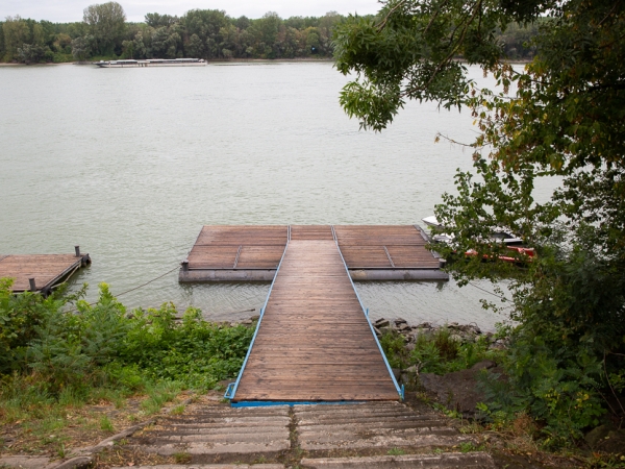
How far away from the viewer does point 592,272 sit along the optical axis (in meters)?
6.47

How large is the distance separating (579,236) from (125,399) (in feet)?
19.6

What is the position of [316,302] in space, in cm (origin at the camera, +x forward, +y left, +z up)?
(1161, -7, -135)

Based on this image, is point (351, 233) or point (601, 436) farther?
point (351, 233)

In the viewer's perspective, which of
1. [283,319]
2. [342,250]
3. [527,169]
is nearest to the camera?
[527,169]

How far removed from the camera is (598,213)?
314 inches

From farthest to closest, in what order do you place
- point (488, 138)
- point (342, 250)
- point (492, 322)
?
point (342, 250) → point (492, 322) → point (488, 138)

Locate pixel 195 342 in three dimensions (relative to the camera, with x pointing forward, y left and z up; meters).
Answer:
(10.35, 2.07, -1.91)

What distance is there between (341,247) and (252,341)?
10.3 m

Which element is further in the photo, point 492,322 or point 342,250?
point 342,250

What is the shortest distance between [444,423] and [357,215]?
19449 millimetres

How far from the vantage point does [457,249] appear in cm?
829

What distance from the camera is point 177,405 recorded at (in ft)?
22.6

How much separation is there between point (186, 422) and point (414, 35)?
4.84 m

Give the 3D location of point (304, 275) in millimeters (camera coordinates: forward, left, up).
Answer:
(13968, 188, -979)

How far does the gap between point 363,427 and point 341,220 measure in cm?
1929

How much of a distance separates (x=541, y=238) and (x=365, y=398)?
321 cm

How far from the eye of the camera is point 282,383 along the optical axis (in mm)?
7953

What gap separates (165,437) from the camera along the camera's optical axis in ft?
16.1

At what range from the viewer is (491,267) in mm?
7933

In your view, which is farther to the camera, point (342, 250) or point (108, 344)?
point (342, 250)

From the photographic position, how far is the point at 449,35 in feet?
26.2

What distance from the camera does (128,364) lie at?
9250 mm
